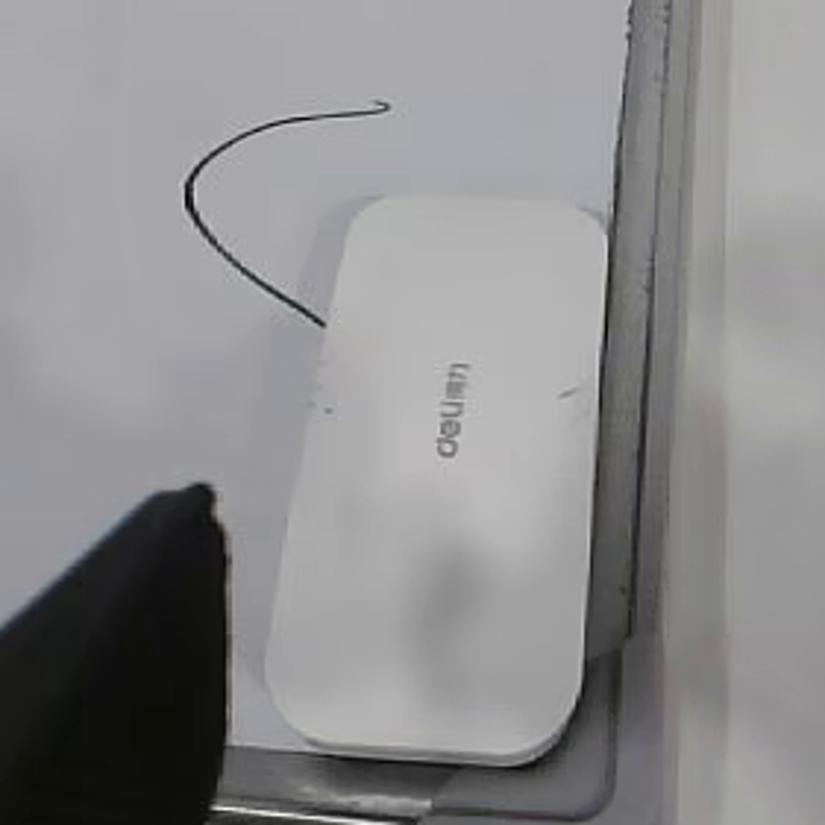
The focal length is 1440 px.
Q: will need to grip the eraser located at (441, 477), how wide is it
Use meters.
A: 0.061 meters
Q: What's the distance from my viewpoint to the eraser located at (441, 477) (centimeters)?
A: 29.4 centimeters
